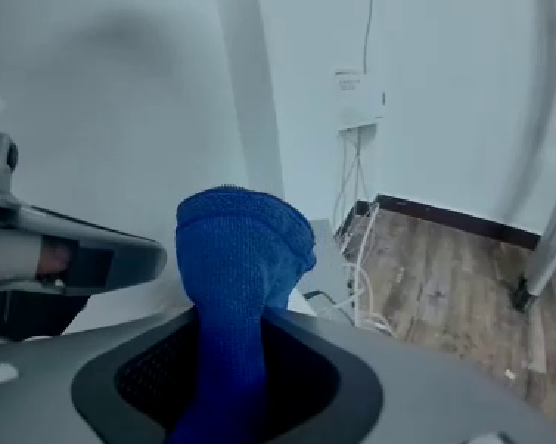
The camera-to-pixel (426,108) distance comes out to 81cm.
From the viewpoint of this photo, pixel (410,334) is 62cm away.
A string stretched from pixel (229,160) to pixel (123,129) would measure 25cm.
